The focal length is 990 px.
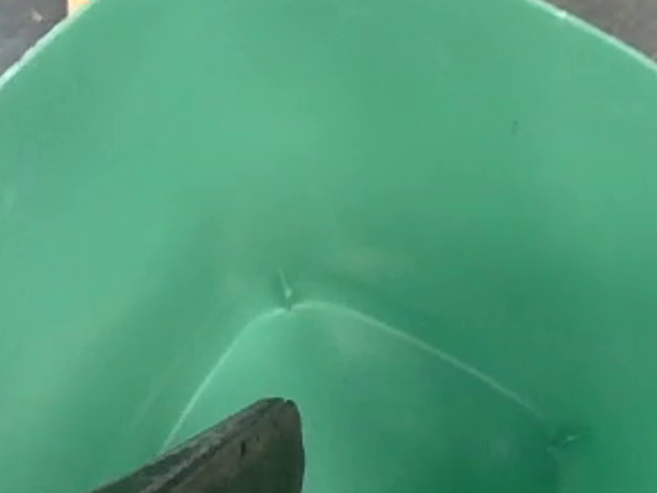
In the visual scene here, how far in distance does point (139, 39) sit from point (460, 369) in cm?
26.3

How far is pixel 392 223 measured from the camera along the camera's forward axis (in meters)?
0.381

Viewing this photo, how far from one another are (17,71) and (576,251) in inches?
6.83

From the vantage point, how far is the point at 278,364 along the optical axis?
1.524 ft

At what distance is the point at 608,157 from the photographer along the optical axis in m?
0.266

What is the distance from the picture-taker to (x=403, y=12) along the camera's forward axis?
0.835ft

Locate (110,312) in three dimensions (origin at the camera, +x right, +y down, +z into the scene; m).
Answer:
(-0.063, 0.020, 0.323)

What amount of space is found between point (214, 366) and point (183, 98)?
20.3cm

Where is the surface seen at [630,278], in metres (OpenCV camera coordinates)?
(0.095, 0.010, 0.302)

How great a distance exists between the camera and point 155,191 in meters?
0.304

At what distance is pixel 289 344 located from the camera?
0.468m

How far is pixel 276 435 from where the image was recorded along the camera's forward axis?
14.2 centimetres

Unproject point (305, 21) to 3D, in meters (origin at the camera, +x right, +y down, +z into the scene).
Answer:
(-0.004, -0.058, 0.268)

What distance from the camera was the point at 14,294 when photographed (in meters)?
0.264

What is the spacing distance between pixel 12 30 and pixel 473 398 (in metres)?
0.274

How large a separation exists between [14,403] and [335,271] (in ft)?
0.616

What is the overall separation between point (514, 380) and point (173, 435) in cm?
15.1

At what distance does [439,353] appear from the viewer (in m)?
0.465
